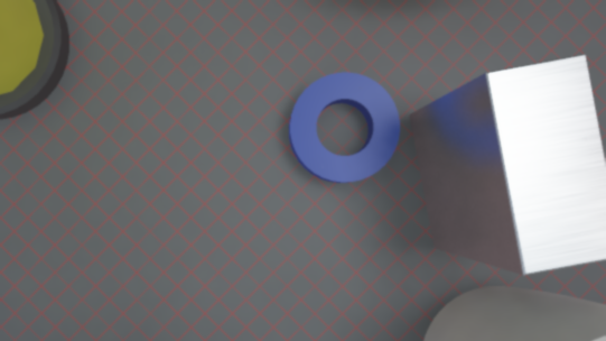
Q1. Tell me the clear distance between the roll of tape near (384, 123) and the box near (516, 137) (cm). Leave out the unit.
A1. 1

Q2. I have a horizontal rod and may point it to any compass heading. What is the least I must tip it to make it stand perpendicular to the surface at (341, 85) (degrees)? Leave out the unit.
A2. 90

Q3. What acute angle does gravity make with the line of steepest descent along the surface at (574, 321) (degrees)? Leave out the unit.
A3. 1

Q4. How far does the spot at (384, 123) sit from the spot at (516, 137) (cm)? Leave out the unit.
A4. 12

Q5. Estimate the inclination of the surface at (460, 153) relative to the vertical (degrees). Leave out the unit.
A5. 0

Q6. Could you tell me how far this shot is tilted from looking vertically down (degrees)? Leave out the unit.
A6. 4

